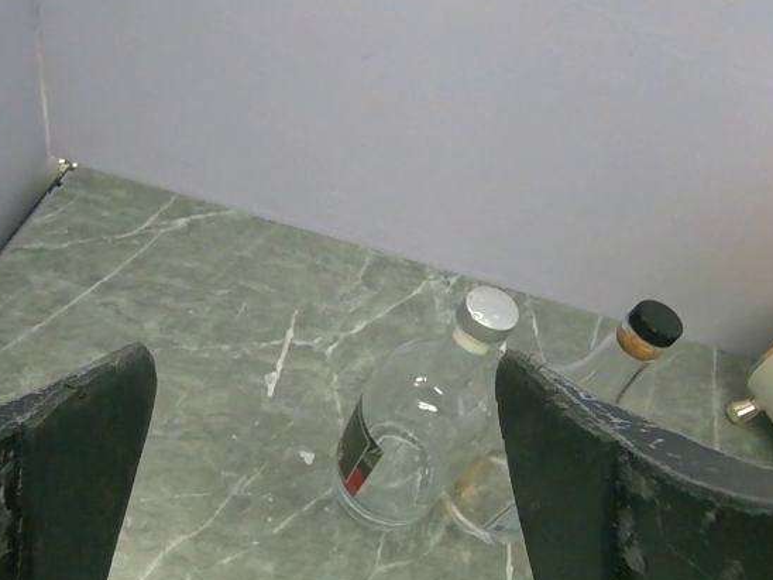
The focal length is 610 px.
Which one is deeper in the image, the bottle at [414, 436] or the black cap?
Answer:
the bottle
How broad is the bottle at [414, 436], in centimetres? A rough figure will do.
Answer:
approximately 10 cm
